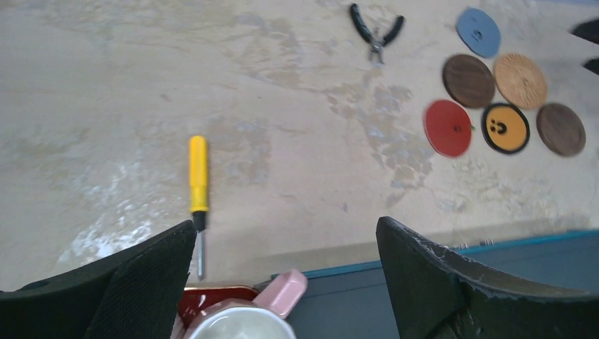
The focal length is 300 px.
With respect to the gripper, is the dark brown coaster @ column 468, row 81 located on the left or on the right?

That's right.

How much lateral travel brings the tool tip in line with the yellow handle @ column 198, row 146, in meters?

Should be 0.10 meters left.

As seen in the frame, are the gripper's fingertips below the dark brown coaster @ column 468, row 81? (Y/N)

Y.

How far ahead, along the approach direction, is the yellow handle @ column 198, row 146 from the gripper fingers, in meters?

Something like 0.15 meters.

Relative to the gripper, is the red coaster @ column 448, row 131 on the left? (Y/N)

N.

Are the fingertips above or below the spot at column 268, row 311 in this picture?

The fingertips appear above the spot at column 268, row 311 in the picture.

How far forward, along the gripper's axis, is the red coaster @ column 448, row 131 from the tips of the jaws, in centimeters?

That'd be 25 centimeters.

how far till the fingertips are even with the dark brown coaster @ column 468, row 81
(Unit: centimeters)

Approx. 32 centimeters.

